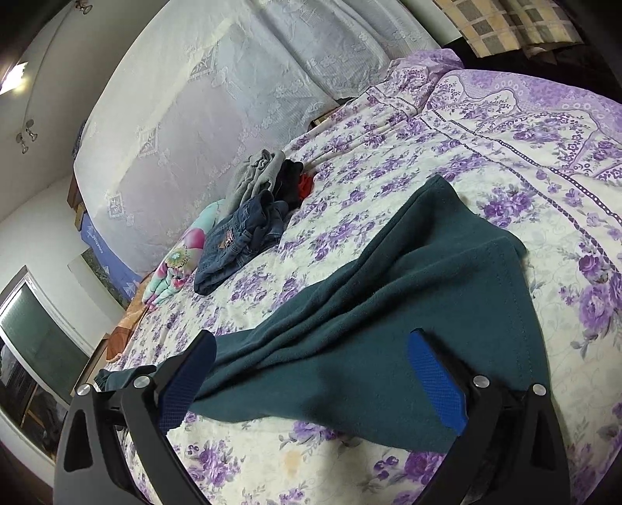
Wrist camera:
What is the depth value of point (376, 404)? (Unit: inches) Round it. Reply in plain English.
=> Point (376, 404) is at a depth of 4in.
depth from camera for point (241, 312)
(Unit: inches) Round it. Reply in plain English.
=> From where the picture was taken, point (241, 312) is about 12in away.
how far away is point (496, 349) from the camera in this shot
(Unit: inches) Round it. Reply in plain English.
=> The distance from the camera to point (496, 349) is 3in.
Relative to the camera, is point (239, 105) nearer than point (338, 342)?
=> no
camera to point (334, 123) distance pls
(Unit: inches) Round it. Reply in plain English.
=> The distance from the camera to point (334, 123) is 25in.
